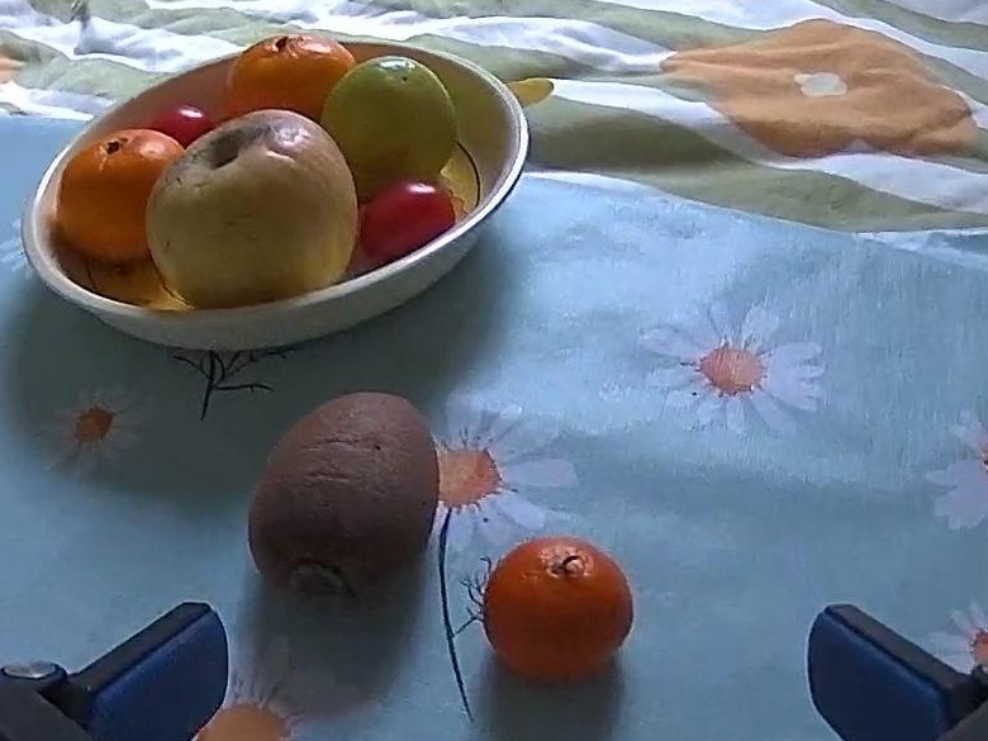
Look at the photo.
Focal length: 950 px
A gripper closing on the kiwi located at (341,517) needs an opening of about 5 cm.
Comparing the bowl located at (495,134) and the flowered quilt located at (777,60), the more distant object is the flowered quilt.
Looking through the camera, the kiwi located at (341,517) is about 23 cm away.
